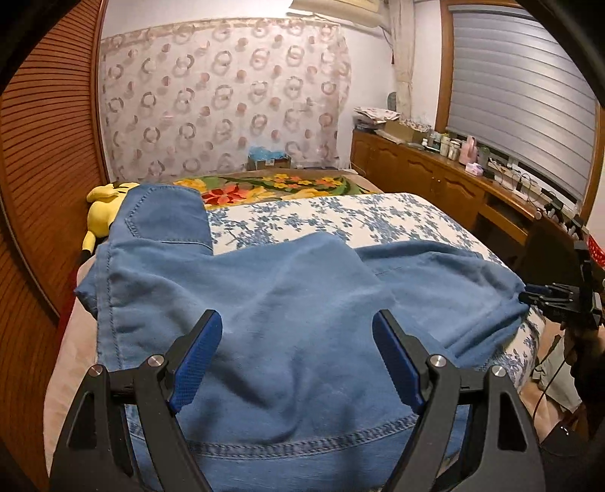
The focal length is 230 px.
### Next, the distance between the surface at [354, 153] and the surface at [170, 287].
2.36 m

### What's the depth to the surface at [391, 349]?
0.09 m

### Say the depth of the surface at [341, 88].
1.74 m

### Please determine how far apart the surface at [375, 89] and the surface at [391, 349] are.
2.55 m

### Can you tell me which is farther away, the surface at [354, 153] or the surface at [171, 176]?
The surface at [354, 153]

### Range to the surface at [170, 287]?
0.17 m

### Depth to the surface at [375, 89], please.
1.83 m

